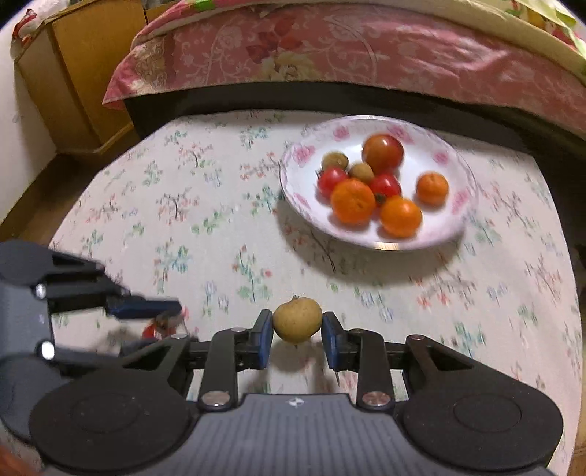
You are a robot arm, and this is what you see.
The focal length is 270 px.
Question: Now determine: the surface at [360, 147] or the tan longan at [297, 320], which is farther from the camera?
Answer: The surface at [360, 147]

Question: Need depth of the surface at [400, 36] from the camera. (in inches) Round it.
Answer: 9 inches

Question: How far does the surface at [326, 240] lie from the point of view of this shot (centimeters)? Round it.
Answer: 22 centimeters

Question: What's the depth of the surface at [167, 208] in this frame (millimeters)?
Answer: 265 millimeters

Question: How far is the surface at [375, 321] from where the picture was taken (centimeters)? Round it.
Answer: 18 centimeters

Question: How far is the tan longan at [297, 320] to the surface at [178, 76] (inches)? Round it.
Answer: 17 inches

